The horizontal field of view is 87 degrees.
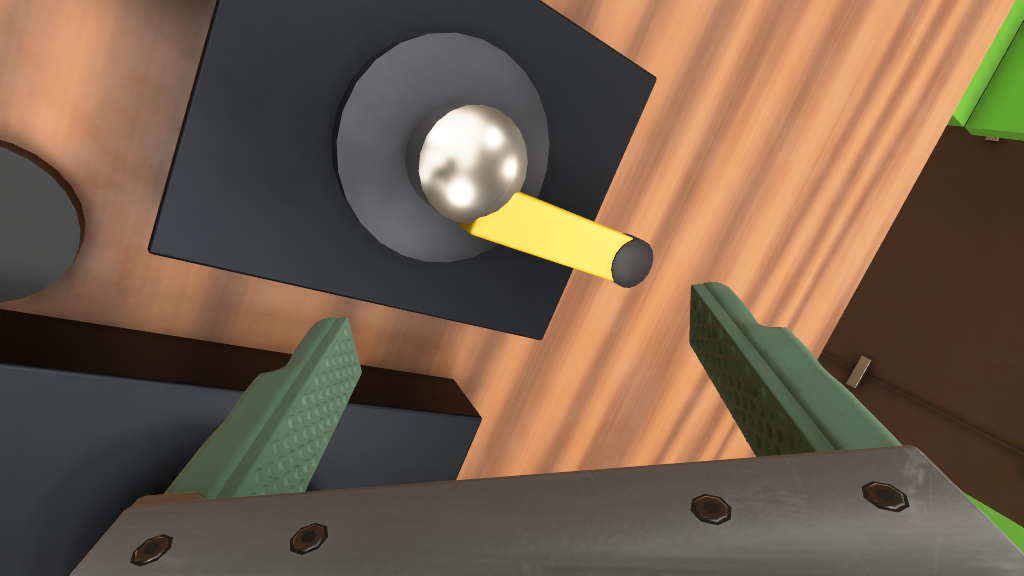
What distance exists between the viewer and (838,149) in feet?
1.560

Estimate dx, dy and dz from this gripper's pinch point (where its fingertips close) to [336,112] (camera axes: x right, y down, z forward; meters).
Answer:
(-0.075, -0.085, 0.061)

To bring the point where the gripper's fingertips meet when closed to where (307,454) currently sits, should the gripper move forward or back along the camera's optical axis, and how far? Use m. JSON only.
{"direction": "back", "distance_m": 0.037}

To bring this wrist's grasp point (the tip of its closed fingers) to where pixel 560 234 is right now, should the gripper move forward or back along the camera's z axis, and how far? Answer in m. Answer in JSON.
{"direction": "forward", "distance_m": 0.086}

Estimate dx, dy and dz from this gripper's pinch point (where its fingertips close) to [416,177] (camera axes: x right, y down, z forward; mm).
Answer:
(-40, -57, 52)

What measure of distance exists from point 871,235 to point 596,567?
609 mm

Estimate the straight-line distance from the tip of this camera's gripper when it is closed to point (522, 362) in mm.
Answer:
239

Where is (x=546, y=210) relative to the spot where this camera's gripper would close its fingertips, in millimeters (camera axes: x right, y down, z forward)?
(13, -47, 78)

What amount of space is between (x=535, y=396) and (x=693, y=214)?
0.616 ft

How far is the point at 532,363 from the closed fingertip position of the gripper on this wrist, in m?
0.244

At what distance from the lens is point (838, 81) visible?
44.4 centimetres

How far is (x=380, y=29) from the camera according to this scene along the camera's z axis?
0.221 metres

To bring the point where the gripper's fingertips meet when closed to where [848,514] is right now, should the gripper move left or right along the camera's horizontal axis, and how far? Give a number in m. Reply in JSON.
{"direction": "right", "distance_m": 0.037}

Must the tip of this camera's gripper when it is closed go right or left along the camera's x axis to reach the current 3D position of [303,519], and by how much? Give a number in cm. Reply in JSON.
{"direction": "left", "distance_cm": 3.0}

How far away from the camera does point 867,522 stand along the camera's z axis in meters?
0.062

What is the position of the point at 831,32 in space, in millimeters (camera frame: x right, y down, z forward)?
(248, -198, 420)

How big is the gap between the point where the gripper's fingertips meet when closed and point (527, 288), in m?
0.139

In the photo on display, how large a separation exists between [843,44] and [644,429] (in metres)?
0.358

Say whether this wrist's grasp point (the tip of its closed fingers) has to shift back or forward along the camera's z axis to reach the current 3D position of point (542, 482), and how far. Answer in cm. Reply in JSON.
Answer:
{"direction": "back", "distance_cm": 9.0}

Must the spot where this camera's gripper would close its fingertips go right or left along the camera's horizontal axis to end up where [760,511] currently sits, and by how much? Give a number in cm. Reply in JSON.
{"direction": "right", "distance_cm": 2.8}
